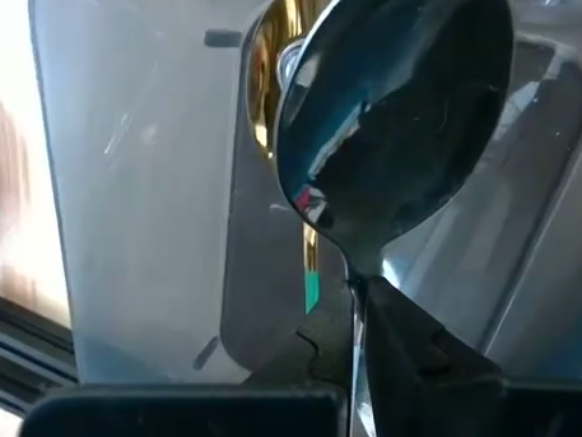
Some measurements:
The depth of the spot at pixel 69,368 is 9.7 in.
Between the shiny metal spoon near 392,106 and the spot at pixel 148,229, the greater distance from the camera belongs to the spot at pixel 148,229.
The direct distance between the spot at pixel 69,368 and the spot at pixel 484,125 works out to 10.0 in.
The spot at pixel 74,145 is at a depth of 7.8 in.
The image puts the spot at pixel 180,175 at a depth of 7.4 in.
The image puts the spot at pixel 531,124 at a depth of 5.3 in.
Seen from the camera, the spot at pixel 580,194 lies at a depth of 5.5 in.
